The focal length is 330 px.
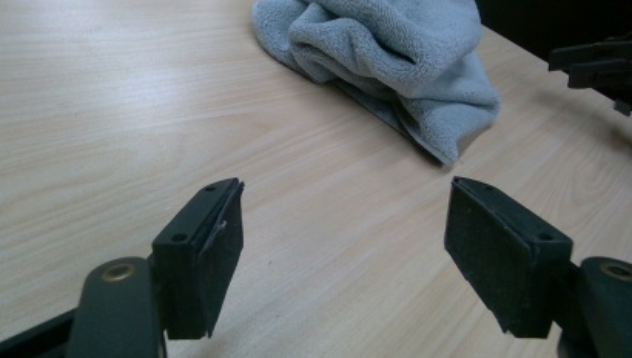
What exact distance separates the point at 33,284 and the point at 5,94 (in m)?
0.118

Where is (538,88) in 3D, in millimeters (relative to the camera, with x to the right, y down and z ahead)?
(291, -118, 436)

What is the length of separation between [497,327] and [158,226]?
0.574 ft

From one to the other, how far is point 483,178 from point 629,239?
4.88 inches

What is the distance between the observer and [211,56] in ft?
0.850

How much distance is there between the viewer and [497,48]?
508 mm

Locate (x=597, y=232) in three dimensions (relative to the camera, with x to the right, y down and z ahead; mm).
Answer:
(214, 41, 255)

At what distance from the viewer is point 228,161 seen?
0.192 metres

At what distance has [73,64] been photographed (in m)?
0.206

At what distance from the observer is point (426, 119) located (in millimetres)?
242

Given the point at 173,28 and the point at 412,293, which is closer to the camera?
the point at 412,293

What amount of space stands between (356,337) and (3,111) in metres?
0.207

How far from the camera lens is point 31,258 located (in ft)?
0.416

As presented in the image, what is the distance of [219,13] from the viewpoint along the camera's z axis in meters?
0.315

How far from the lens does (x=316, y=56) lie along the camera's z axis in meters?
0.258

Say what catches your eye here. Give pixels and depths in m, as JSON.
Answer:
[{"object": "towel", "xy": [387, 56], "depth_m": 0.223}]

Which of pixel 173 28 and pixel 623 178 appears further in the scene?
pixel 623 178

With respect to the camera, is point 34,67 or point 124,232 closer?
point 124,232
